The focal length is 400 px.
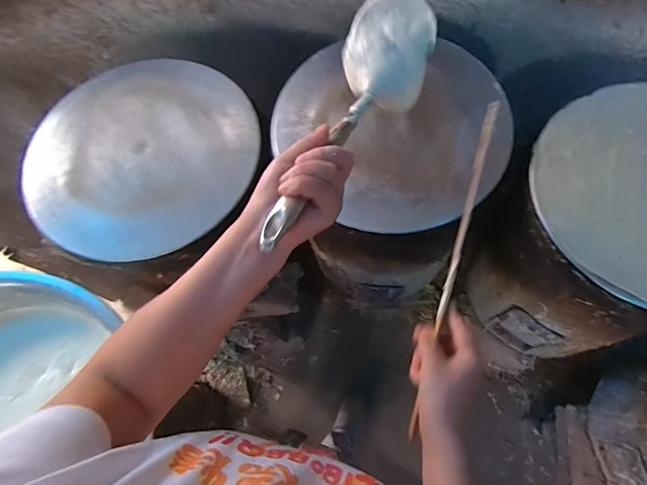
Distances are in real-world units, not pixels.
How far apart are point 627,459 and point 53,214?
1120 millimetres

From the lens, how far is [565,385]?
4.141 ft

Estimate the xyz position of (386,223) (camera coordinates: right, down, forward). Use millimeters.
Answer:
(92, -27, 586)

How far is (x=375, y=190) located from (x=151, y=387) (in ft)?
1.307

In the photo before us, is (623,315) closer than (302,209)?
No

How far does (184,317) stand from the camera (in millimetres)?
347

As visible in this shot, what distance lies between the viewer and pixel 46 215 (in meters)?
0.653

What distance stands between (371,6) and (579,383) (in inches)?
51.97

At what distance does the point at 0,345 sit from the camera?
85.7 cm

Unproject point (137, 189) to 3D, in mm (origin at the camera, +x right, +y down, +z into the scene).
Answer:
(-288, -82, 645)

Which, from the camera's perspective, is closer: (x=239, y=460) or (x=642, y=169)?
(x=239, y=460)

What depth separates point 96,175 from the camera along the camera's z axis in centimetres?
64.6

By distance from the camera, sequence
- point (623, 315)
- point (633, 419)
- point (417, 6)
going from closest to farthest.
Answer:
point (417, 6) → point (623, 315) → point (633, 419)

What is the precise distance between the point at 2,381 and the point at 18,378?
2.4 centimetres

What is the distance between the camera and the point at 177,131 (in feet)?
2.214

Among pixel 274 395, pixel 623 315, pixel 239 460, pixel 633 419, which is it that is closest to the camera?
pixel 239 460

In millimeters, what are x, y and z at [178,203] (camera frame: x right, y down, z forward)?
(-228, -62, 654)

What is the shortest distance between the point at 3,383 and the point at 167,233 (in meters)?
0.487

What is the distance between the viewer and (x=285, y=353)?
1399 millimetres

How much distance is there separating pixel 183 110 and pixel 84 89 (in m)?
0.220

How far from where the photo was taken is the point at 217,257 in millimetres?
354

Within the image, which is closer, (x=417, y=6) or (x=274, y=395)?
(x=417, y=6)

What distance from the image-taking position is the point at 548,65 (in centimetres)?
80.5
